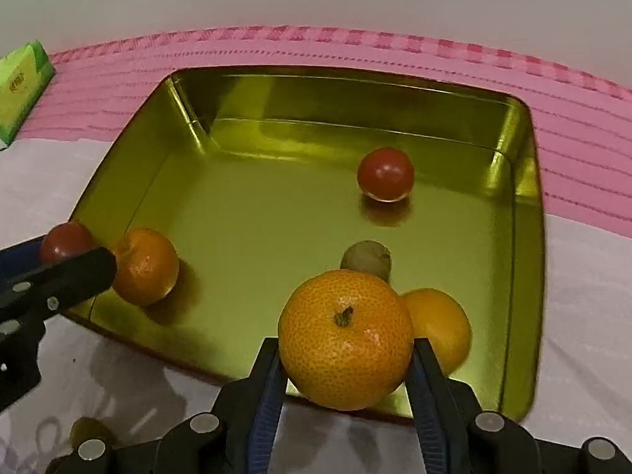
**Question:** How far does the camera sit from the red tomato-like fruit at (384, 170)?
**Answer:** 20.1 centimetres

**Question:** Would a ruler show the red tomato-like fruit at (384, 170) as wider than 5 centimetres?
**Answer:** no

